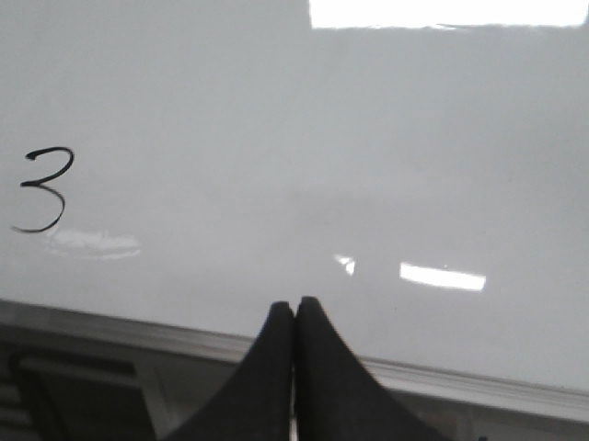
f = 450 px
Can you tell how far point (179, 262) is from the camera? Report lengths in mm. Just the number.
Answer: 340
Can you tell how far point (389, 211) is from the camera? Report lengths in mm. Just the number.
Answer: 317
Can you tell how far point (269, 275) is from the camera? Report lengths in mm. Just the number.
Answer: 329
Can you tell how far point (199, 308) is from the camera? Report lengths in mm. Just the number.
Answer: 337
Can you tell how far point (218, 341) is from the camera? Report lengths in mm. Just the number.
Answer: 336
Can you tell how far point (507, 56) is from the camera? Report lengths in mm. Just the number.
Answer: 309
